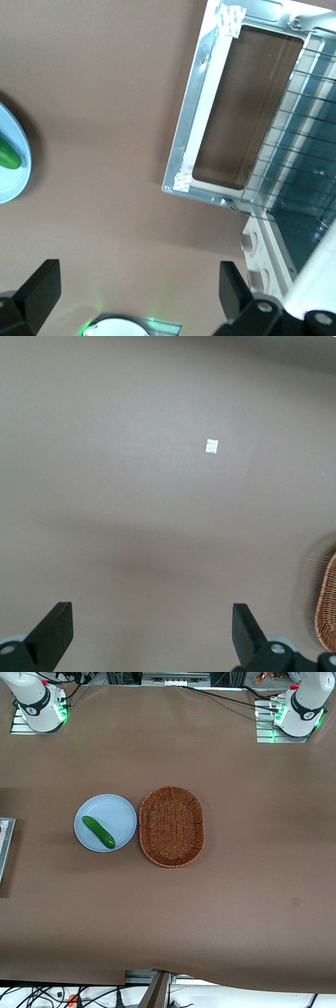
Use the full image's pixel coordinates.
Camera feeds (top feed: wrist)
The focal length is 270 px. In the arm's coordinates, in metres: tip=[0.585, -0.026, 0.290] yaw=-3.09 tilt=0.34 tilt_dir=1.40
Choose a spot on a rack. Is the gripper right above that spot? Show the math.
Rack: pixel (316, 140)
Spot straight below the gripper: (170, 117)
Offset right in the picture ≈ 0.206 m
Offset up in the picture ≈ -0.021 m
Picture right, in the arm's axes = (cos(yaw), sin(yaw)) = (cos(-3.09), sin(-3.09)) = (-0.999, -0.052)
Picture up, in the arm's axes = (-sin(yaw), cos(yaw)) = (0.052, -0.999)
Move = offset right * picture right + offset up * picture up = 0.206 * (-0.999, -0.052) + (-0.021) * (0.052, -0.999) = (-0.207, 0.010) m
Goal = tip + move = (0.585, -0.026) + (-0.207, 0.010) = (0.378, -0.016) m
Length of the move = sqrt((-0.207)^2 + 0.010^2) = 0.207 m
Lined up (within 0.02 m)? 0.207 >= 0.02, so no
